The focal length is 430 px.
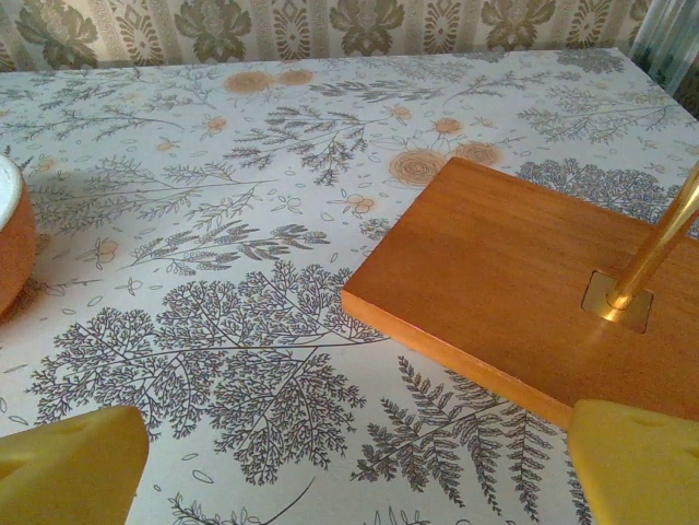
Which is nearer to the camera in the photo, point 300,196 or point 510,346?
point 510,346

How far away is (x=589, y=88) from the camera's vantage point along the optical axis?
0.347 metres

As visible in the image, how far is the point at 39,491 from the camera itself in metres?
0.063

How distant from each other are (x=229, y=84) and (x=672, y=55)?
0.411m

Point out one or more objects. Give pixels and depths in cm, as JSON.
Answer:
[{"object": "brass stem", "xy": [656, 246], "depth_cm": 16.0}, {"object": "wooden board", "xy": [514, 284], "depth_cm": 19.3}]

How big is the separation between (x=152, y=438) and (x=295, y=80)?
29.8 centimetres

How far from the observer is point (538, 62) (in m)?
0.377

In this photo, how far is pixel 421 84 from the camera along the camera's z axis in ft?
1.158

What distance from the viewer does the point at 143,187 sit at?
27.0 cm

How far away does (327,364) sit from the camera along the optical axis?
0.616 ft

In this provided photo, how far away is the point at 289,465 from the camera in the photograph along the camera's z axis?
0.160 meters

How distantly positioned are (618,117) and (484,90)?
10.2 centimetres

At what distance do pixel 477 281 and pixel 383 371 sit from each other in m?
0.059

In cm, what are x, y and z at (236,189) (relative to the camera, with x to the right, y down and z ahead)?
(-7.3, -4.5, 26.6)

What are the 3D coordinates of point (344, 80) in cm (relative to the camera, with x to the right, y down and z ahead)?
(-0.7, -15.3, 35.9)

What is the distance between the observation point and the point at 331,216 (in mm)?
250

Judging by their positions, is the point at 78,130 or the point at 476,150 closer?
the point at 476,150

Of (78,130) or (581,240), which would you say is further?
(78,130)
